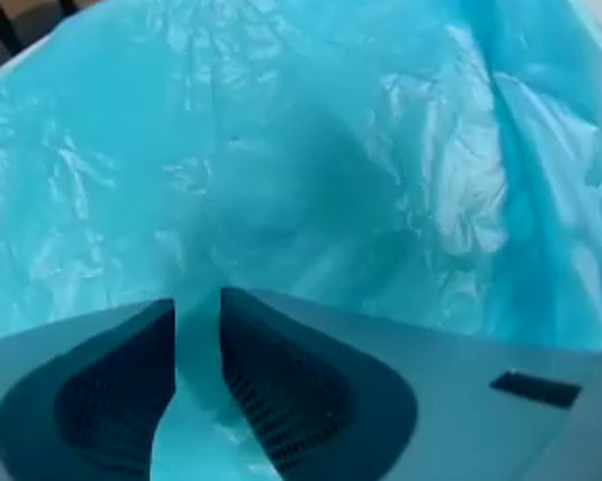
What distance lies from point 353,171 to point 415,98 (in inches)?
2.56

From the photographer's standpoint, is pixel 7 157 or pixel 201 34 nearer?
pixel 7 157

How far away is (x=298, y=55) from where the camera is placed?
16.1cm

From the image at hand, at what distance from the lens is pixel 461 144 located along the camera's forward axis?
6.38 inches

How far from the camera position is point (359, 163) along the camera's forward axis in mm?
147

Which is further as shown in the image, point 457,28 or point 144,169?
point 457,28

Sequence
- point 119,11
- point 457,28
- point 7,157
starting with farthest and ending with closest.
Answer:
point 457,28 → point 119,11 → point 7,157

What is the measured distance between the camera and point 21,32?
903mm

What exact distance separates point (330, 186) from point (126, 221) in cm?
8.9

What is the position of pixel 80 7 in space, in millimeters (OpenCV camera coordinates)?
(-1105, -1179, 1040)

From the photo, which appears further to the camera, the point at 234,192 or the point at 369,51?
the point at 369,51

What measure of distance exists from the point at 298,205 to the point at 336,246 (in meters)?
0.023

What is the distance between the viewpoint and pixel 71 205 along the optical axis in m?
0.112

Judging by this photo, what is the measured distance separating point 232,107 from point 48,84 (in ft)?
0.365

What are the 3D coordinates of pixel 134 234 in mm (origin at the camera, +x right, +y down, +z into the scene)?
(-66, 0, 117)

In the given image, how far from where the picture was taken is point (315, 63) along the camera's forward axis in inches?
6.38

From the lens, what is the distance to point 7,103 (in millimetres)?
114

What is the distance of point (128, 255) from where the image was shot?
0.375 ft

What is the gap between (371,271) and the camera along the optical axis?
0.134 m

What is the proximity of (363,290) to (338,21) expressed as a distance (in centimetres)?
16.5

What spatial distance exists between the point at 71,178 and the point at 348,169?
12.8 centimetres

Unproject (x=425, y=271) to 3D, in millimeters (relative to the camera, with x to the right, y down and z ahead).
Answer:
(51, 14, 139)

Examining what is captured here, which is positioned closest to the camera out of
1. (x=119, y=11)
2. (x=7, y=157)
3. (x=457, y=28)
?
(x=7, y=157)
